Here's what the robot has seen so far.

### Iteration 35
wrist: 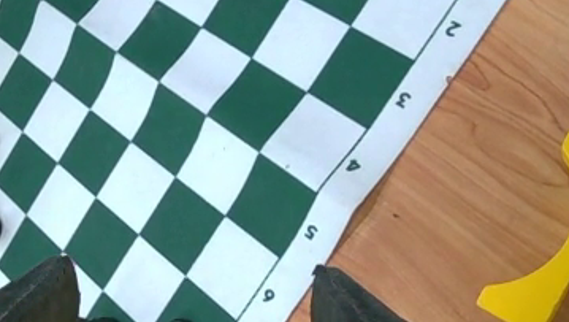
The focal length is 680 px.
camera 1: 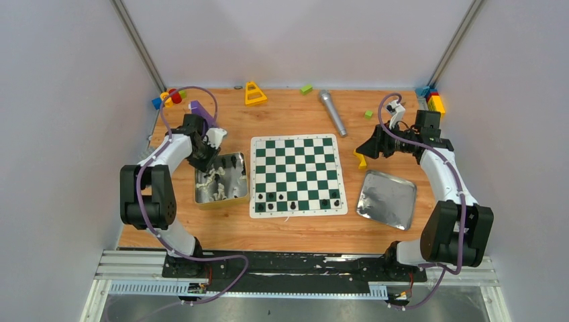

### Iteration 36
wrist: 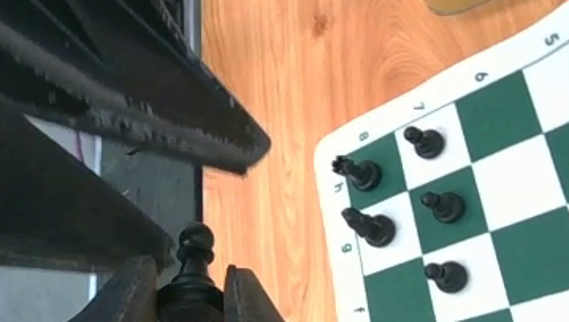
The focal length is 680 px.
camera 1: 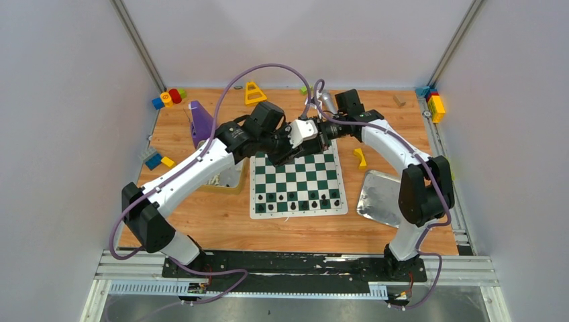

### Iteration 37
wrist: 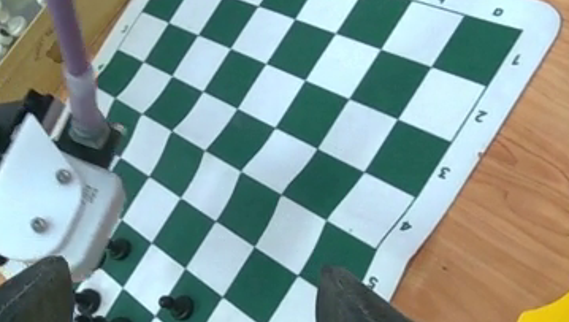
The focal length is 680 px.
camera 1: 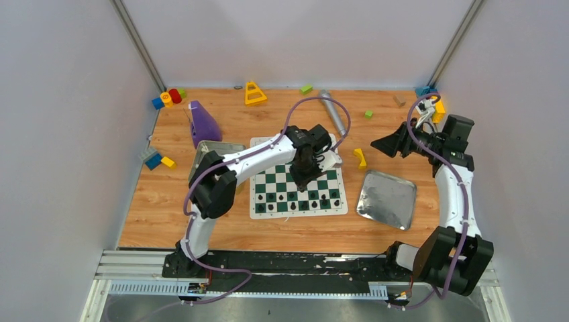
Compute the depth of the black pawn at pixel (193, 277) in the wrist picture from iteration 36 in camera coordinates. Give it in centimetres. 14.5
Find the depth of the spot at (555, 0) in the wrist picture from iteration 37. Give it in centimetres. 39.8
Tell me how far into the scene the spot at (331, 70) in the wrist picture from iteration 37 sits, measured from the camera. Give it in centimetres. 44.9
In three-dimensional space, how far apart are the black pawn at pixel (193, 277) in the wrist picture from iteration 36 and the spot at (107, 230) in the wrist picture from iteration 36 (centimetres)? 2.7
